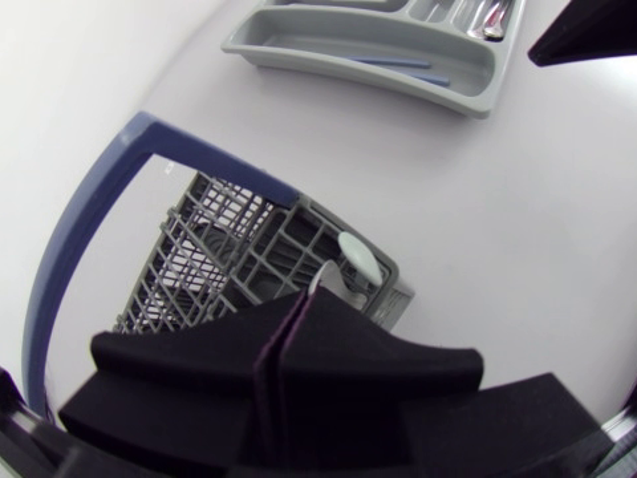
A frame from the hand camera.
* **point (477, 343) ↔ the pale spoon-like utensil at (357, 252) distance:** 16 cm
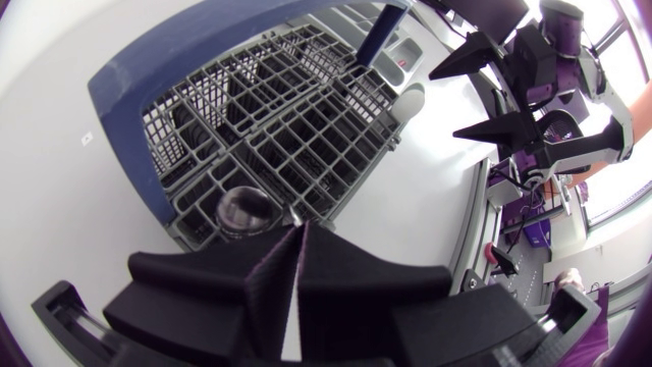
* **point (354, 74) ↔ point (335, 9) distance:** 31 cm
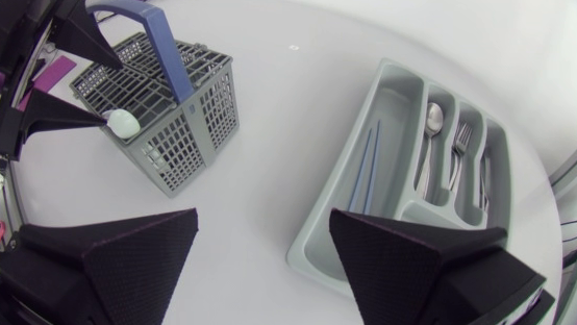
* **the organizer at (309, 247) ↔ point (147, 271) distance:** 19 cm
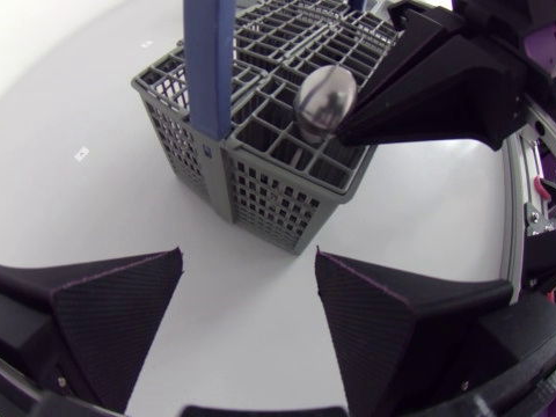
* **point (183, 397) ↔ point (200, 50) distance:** 23 cm
